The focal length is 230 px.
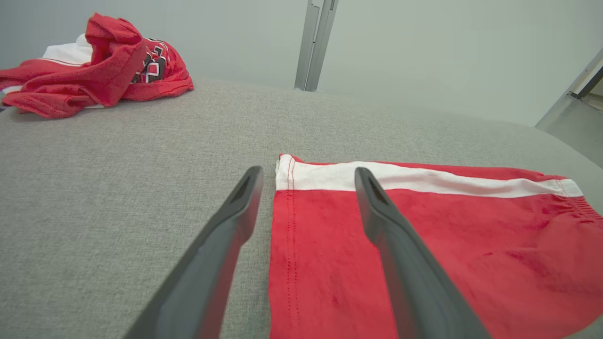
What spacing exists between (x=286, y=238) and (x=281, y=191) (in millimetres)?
43

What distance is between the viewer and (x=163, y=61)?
0.308m

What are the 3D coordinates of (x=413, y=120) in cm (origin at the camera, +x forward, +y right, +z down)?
(40.0, 19.8, -7.2)

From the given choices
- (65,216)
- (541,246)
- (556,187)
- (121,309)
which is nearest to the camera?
(121,309)

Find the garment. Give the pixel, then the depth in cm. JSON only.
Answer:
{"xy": [477, 251], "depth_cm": 19.3}

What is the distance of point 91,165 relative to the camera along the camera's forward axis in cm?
20.4

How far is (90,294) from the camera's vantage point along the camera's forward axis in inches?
5.34

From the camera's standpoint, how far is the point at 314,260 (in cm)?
16.2

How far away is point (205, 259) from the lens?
0.063 m

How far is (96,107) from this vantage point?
27.1 cm

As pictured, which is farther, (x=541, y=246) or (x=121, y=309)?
(x=541, y=246)

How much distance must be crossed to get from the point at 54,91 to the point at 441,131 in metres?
0.530

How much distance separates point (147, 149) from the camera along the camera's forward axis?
22.8 cm

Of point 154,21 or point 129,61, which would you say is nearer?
point 129,61

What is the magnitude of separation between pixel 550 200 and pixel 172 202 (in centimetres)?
37.3

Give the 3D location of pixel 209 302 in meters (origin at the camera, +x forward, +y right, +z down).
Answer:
(0.057, -0.023, 0.036)

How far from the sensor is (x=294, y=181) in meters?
0.208

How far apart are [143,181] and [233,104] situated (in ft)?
0.534
